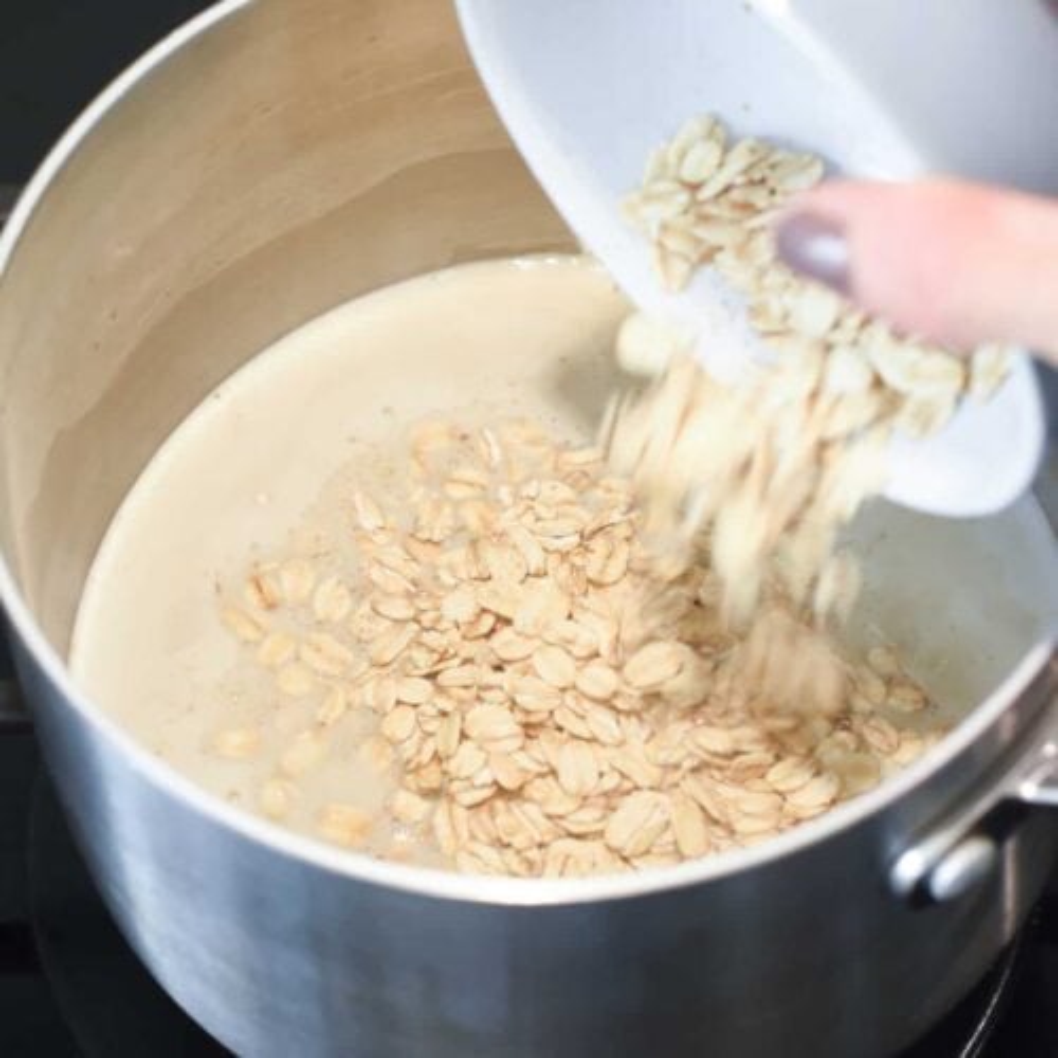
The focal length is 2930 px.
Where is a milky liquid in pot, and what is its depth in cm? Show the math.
Pixel: (307, 487)
Edge pixels: (113, 716), (536, 259)
Apparent span = √((536 − 113)² + (716 − 259)²) = 623 px
True span ≈ 9.7 cm
Distance = focal length × true span ÷ apparent span = 2930 × 9.7 ÷ 623 = 45.6 cm
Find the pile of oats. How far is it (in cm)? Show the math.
Pixel: (551, 676)
Edge pixels: (227, 606), (913, 758)
Apparent span = √((913 − 227)² + (758 − 606)²) = 703 px
True span ≈ 10.0 cm
Distance = focal length × true span ÷ apparent span = 2930 × 10.0 ÷ 703 = 41.7 cm
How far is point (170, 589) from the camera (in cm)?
44.0
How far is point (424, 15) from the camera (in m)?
0.442
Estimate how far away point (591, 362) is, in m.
0.467
